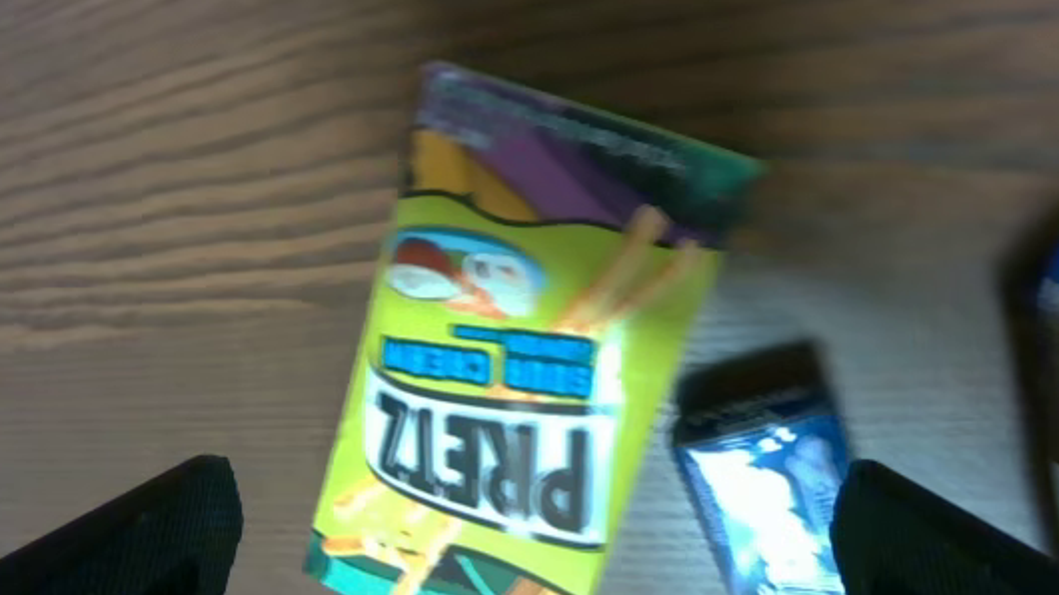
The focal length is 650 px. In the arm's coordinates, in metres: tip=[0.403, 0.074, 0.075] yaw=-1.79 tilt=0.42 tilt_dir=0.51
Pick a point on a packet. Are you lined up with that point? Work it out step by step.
Packet: at (568, 206)
Spot straight below the gripper: (595, 380)
Error right in the picture ≈ -0.007 m
Error up in the picture ≈ 0.039 m
Picture right, in the arm's axes = (cos(yaw), sin(yaw)) = (cos(-1.79), sin(-1.79)) = (-0.217, -0.976)
Picture up, in the arm's axes = (-sin(yaw), cos(yaw)) = (0.976, -0.217)
Move = error right · picture right + error up · picture up = -0.007 · (-0.217, -0.976) + 0.039 · (0.976, -0.217) = (0.040, -0.002) m
Target = tip + move = (0.403, 0.074) + (0.040, -0.002) = (0.443, 0.072) m
Length of the move = √(0.040² + (-0.002)²) = 0.040 m
Lined up (within 0.02 m)? 0.040 ≥ 0.02, so no
